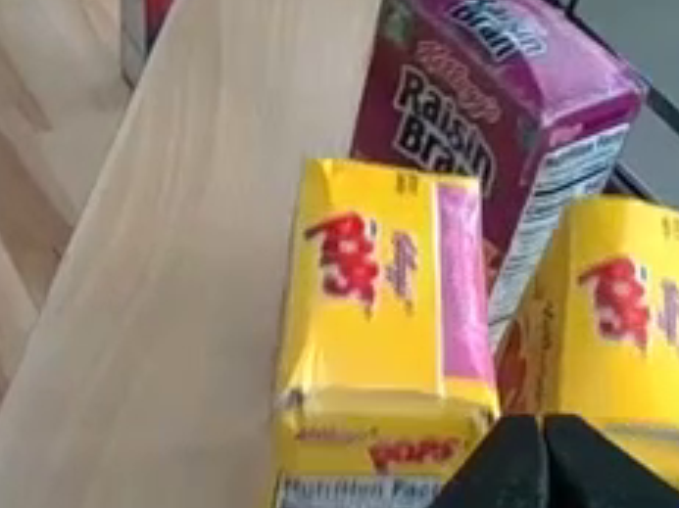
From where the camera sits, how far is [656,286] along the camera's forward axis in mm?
196

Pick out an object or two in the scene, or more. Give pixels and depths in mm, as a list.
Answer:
- yellow boxes (377, 347): 178 mm

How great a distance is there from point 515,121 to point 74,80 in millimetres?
451

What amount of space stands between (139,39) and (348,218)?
446 mm

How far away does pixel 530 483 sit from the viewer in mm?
82

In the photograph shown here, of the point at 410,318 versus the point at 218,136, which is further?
the point at 218,136

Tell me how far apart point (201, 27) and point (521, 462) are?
0.397 m

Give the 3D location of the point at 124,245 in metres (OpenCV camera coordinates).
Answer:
(-0.076, -0.003, 0.357)

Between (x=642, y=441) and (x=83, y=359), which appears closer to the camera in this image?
(x=642, y=441)

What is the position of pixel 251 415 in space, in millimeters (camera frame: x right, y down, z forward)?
(-27, 53, 312)

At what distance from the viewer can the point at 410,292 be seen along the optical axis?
18.8 cm

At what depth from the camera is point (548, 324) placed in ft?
0.662

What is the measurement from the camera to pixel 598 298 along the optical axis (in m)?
0.194

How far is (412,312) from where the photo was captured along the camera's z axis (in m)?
0.185

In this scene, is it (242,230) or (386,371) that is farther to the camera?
(242,230)

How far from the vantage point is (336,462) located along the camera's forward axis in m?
0.176

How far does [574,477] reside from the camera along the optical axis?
0.084m

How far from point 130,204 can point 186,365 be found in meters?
0.079
